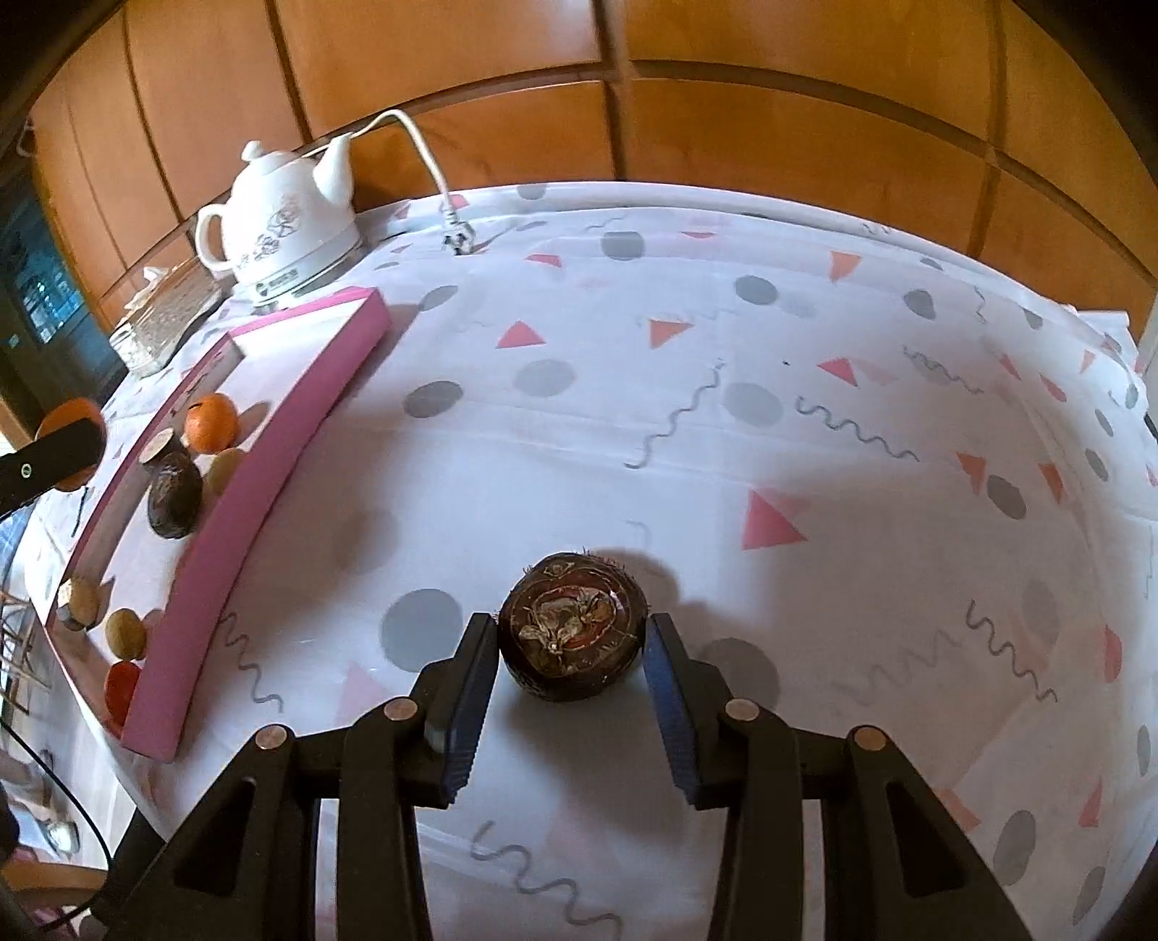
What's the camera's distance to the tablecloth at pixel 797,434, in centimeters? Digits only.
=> 18.2
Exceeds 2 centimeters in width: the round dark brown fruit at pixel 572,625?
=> Yep
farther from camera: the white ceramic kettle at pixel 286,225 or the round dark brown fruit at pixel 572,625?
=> white ceramic kettle
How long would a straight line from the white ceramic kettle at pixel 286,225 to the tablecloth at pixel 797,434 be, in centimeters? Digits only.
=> 46.1
